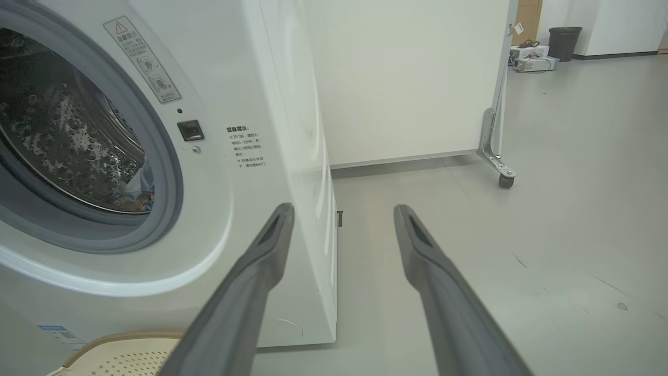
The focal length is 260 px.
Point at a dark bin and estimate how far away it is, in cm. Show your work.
Position in the image: (564, 35)
Edges: (548, 44), (575, 44)
Apparent span = 575 - 548 = 27 px
Physical span ≈ 25.2 cm
Distance = focal length * physical span / apparent span = 260 * 25.2 / 27 = 242.7 cm
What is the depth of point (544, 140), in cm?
104.9
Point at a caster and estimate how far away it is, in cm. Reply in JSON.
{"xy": [504, 180], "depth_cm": 82.0}
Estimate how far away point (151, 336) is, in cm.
40.8
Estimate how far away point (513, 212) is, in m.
0.726
